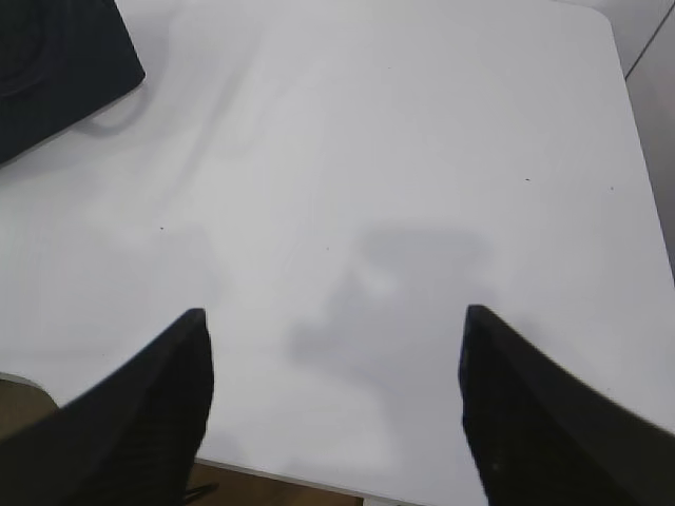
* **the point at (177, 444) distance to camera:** 10 cm
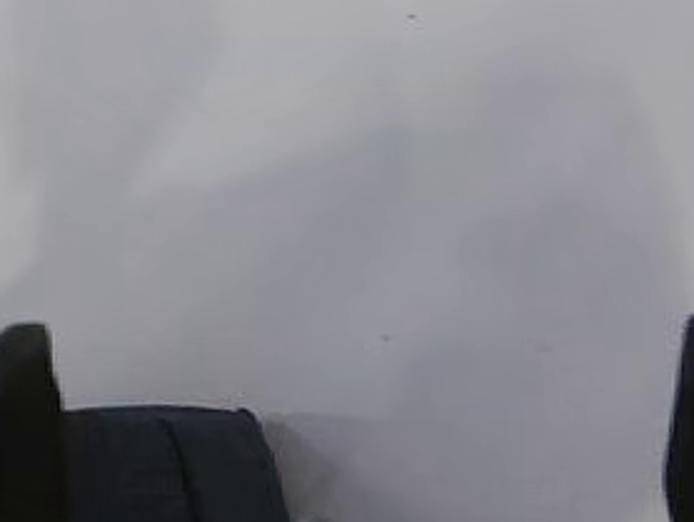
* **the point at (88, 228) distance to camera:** 40 cm
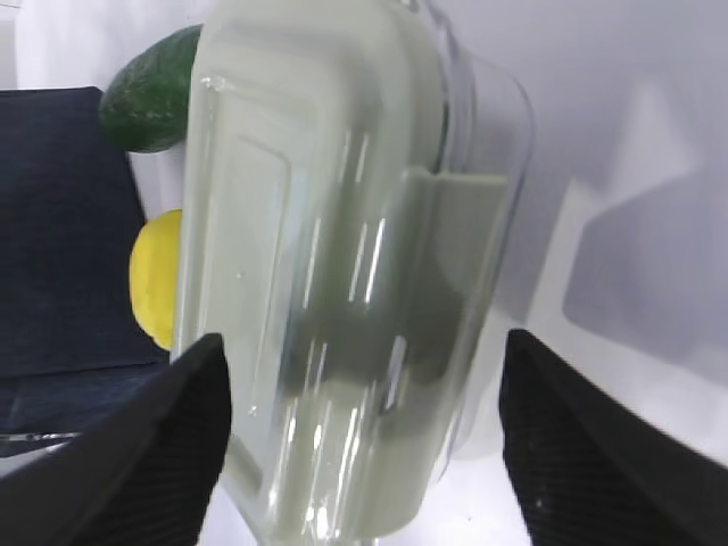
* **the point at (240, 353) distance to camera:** 15 cm
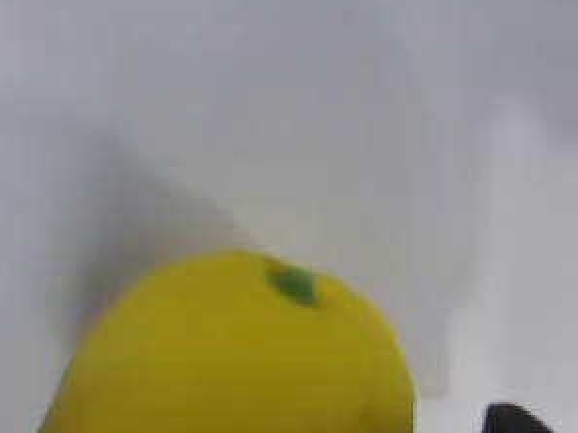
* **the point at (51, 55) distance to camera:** 13 cm
